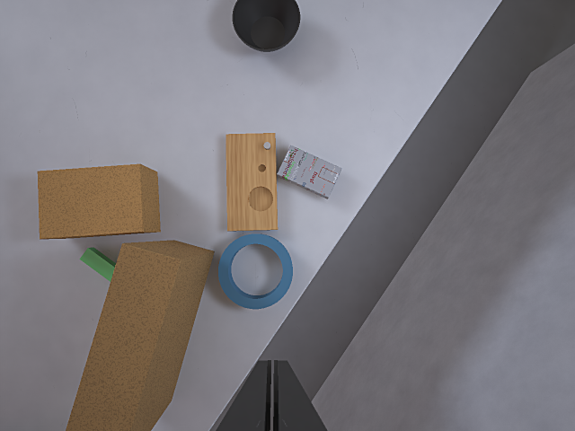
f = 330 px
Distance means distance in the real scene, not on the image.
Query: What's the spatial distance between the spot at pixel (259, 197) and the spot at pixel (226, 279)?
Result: approximately 12.5 cm
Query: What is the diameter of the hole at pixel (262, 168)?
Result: approximately 1.1 cm
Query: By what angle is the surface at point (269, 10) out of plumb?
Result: approximately 36°
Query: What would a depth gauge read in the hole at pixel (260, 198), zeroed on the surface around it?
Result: approximately 0.7 cm
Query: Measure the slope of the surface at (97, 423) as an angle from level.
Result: approximately 0°
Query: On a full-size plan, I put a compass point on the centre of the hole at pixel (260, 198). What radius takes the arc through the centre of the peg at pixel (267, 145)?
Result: approximately 7.7 cm
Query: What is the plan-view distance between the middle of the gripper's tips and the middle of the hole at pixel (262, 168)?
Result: approximately 14.8 cm
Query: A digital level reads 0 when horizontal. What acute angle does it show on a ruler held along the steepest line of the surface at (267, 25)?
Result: approximately 0°
